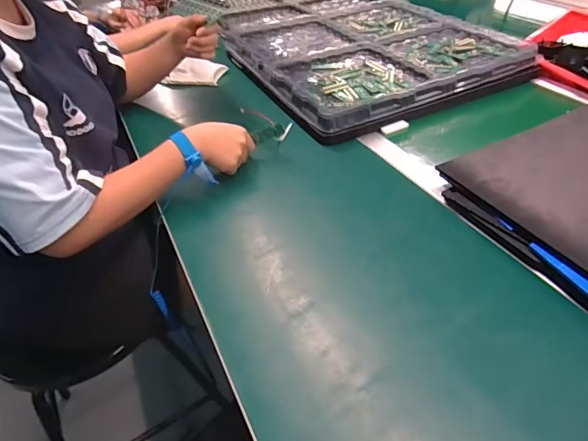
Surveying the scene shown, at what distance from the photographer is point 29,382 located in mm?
790

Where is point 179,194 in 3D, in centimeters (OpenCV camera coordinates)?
(-16.3, -3.9, 61.2)

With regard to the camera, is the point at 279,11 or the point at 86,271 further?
the point at 279,11

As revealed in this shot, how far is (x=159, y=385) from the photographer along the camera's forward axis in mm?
1216

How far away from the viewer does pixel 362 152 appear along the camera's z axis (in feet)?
2.206

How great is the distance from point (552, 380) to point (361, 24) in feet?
3.413

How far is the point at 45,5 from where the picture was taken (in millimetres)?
689

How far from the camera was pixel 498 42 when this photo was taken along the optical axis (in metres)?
0.890

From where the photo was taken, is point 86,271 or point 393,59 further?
point 393,59

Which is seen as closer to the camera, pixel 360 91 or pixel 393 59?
pixel 360 91

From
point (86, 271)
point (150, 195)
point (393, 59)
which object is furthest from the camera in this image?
point (393, 59)

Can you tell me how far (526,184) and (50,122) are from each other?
625 mm

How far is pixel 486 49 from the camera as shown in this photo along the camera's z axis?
0.883 m

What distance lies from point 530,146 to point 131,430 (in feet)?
3.924

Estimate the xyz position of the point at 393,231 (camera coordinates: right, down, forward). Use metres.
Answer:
(0.134, 0.014, 0.524)

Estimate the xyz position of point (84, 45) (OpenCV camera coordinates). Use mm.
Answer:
(-366, -311, 756)

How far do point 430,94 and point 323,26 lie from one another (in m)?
0.506

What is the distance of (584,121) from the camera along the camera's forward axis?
2.057ft

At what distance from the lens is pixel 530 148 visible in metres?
0.580

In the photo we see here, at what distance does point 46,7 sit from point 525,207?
2.580 ft

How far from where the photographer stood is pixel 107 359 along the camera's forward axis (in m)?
0.804

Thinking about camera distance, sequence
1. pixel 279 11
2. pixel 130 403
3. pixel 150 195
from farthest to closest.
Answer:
pixel 279 11 > pixel 130 403 > pixel 150 195

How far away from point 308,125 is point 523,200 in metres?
0.392
